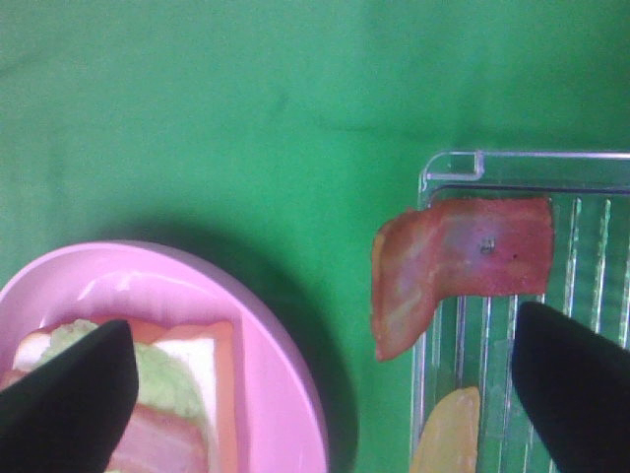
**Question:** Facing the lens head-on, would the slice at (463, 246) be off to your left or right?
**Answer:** Left

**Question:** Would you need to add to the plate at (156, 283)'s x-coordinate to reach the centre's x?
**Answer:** Yes

